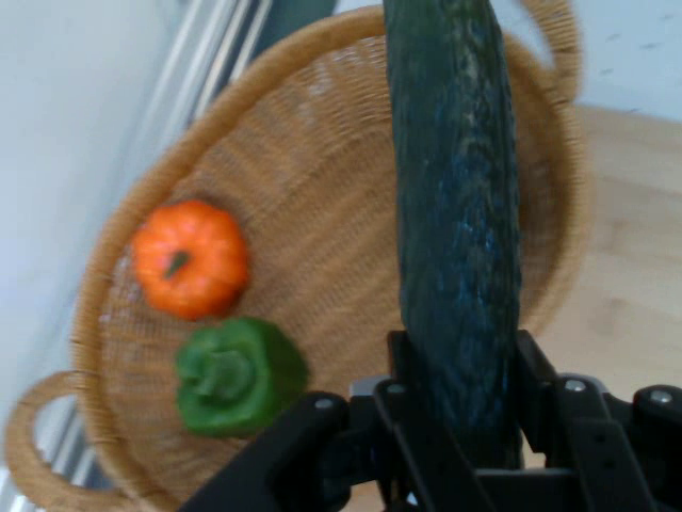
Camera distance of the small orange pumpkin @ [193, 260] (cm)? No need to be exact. 43 cm
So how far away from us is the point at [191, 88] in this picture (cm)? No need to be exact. 58 cm
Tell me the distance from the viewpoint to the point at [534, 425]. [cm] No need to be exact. 15 cm
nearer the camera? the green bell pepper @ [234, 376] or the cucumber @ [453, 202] the cucumber
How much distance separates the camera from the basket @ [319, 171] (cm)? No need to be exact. 48 cm
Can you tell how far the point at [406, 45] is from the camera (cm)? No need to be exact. 17 cm
